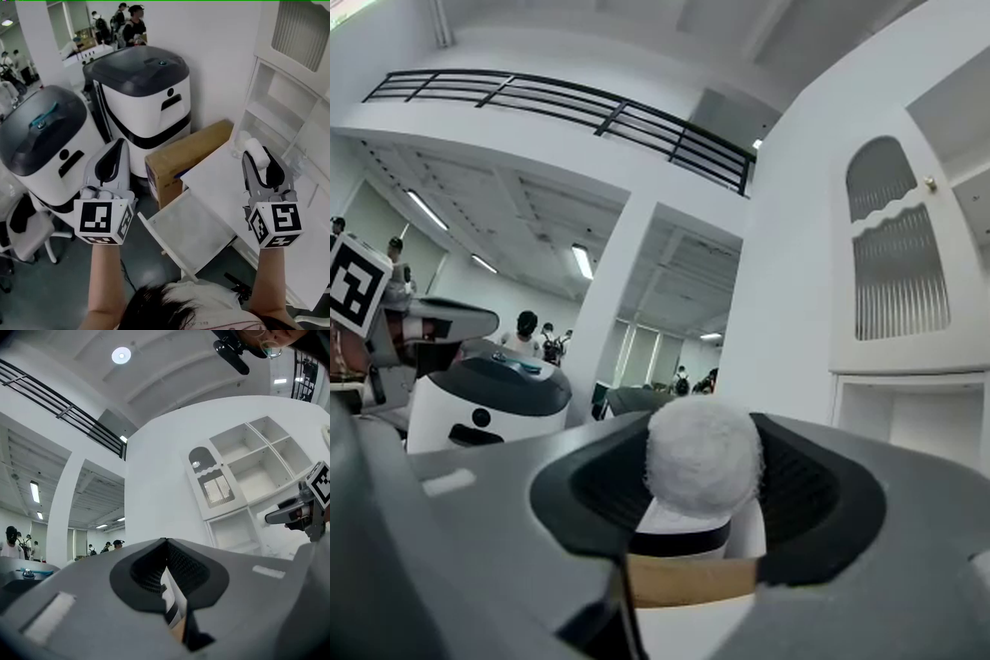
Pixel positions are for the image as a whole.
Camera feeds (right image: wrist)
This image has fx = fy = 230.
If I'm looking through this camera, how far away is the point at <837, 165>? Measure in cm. Approximately 43.1 cm.
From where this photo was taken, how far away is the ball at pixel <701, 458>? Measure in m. Approximately 0.090 m.
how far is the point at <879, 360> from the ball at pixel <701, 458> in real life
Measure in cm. Approximately 38.6 cm.
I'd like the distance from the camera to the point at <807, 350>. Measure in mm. Approximately 727 mm.
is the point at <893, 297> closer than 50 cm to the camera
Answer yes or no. Yes.
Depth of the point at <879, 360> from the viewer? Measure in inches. Approximately 10.7 in.
